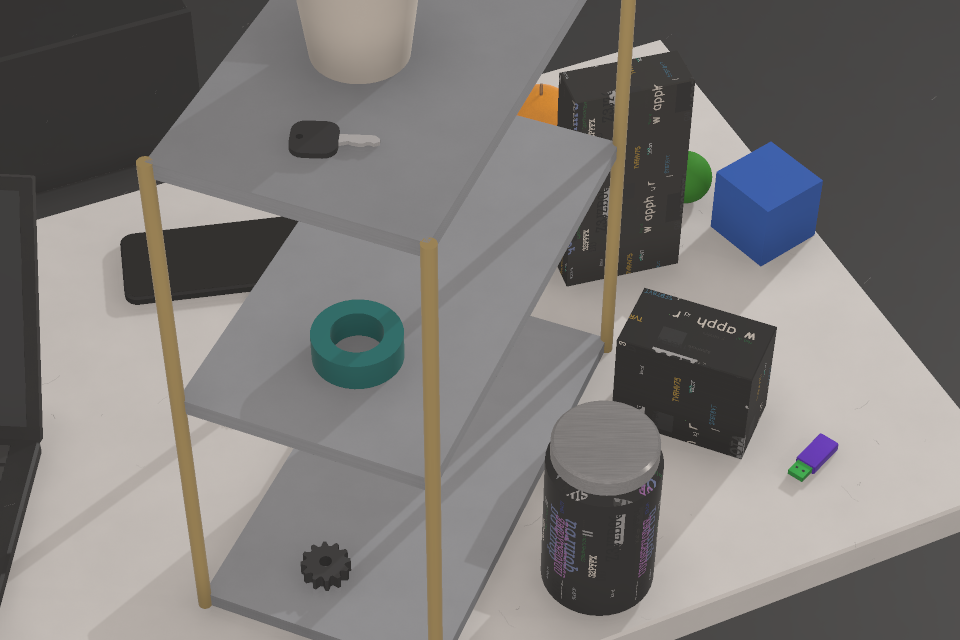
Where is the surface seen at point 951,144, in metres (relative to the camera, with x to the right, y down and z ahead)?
(0.650, -0.242, 3.065)

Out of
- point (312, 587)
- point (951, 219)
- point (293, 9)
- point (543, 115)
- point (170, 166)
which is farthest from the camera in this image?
point (951, 219)

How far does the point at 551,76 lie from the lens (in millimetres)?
1805

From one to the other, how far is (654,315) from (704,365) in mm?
55

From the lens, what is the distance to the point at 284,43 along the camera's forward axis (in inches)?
48.43

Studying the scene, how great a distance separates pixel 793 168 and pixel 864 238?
4.321ft

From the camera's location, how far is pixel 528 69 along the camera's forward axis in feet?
3.987

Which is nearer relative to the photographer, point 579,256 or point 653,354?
point 653,354

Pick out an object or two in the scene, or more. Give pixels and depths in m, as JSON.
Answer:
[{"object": "jar", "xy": [601, 507], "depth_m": 1.342}, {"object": "box", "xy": [644, 162], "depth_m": 1.568}]

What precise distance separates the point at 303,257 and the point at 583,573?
0.864 feet

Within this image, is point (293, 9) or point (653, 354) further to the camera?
point (653, 354)

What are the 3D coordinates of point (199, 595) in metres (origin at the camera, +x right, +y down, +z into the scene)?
(-0.179, 0.176, 1.420)

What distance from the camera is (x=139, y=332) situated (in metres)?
1.601

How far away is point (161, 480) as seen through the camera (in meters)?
1.504

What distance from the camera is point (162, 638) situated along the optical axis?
141.2cm

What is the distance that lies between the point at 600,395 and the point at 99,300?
0.374 metres

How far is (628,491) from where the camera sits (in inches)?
52.72

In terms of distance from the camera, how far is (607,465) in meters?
1.338
